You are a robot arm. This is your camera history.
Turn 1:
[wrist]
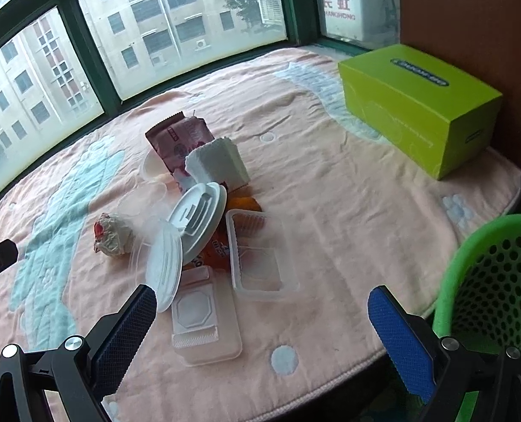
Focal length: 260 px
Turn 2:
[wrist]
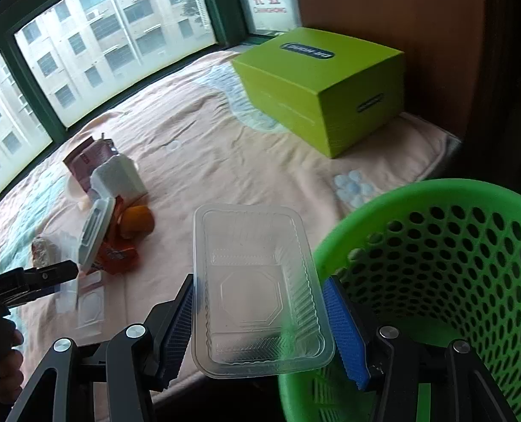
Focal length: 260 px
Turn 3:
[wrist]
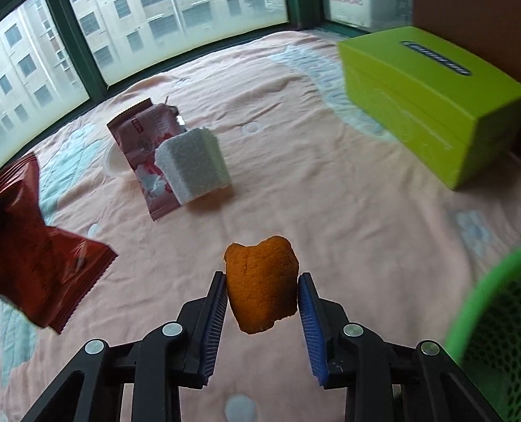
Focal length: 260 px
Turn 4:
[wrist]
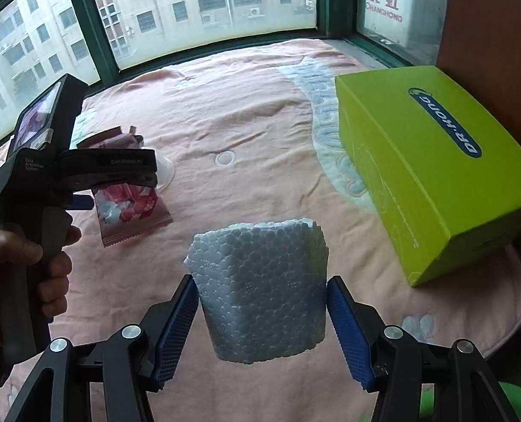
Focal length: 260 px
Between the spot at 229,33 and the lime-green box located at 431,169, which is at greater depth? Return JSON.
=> {"result": "spot at 229,33"}
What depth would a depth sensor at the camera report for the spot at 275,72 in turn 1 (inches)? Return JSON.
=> {"result_in": 22.5}
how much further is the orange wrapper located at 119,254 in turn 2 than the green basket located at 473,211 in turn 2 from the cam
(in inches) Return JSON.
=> {"result_in": 2.4}
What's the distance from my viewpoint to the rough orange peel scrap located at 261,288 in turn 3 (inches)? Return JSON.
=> {"result_in": 4.2}
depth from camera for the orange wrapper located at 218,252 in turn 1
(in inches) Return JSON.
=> {"result_in": 9.7}
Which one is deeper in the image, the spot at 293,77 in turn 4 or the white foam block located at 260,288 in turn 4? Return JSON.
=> {"result": "spot at 293,77 in turn 4"}
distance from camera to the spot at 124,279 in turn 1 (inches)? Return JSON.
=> {"result_in": 10.5}
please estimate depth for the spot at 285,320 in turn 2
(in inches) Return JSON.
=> {"result_in": 4.7}
